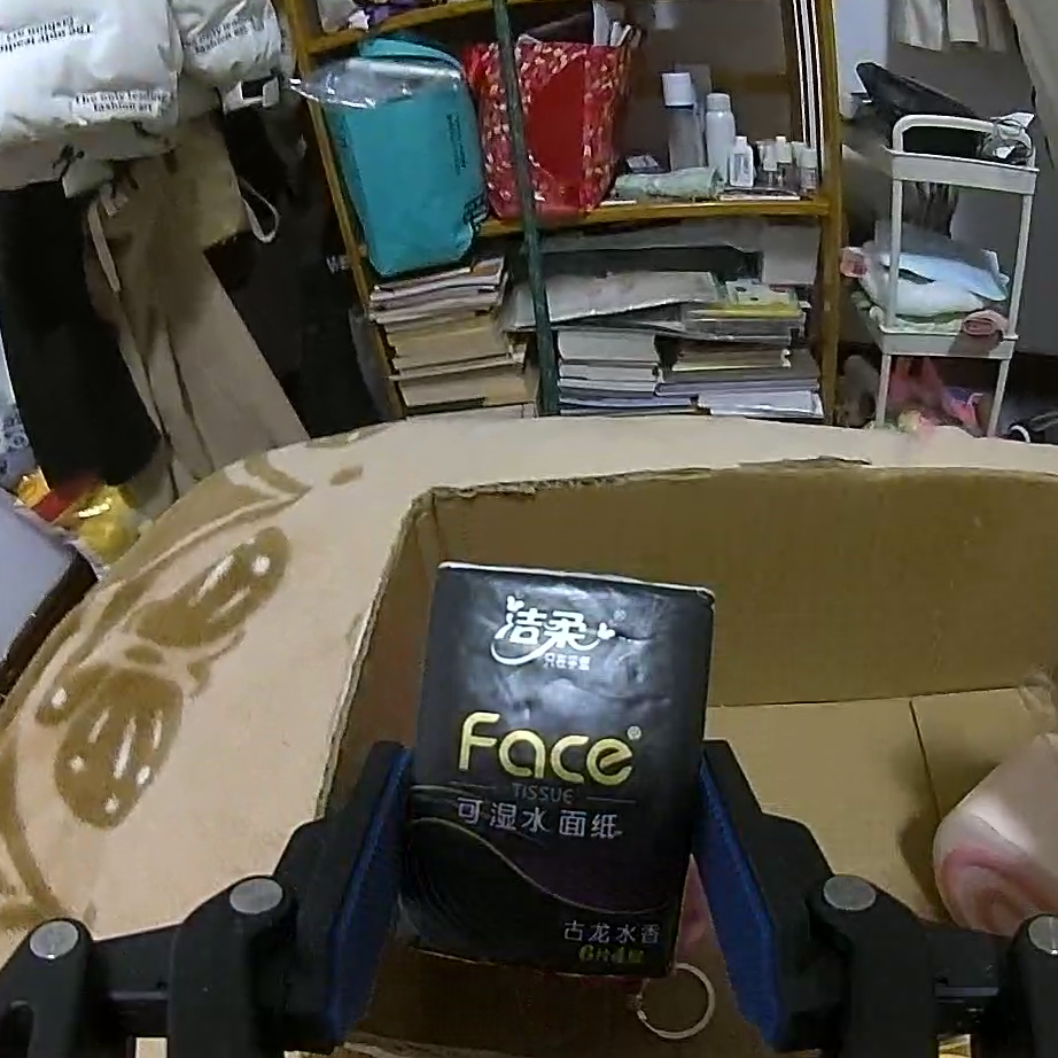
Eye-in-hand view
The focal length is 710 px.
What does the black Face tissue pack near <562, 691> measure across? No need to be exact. 0.04 metres
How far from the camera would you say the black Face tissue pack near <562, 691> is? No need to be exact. 0.11 metres
